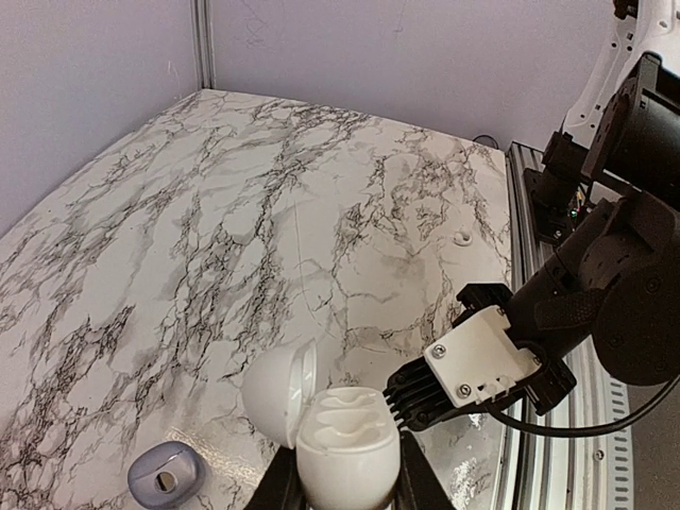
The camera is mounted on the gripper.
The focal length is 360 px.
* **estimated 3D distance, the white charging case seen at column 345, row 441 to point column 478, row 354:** 5.4 inches.
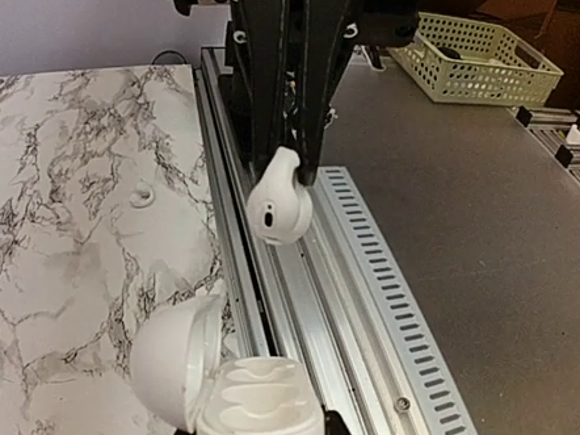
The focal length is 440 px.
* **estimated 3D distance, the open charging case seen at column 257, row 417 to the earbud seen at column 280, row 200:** 2.0 inches.
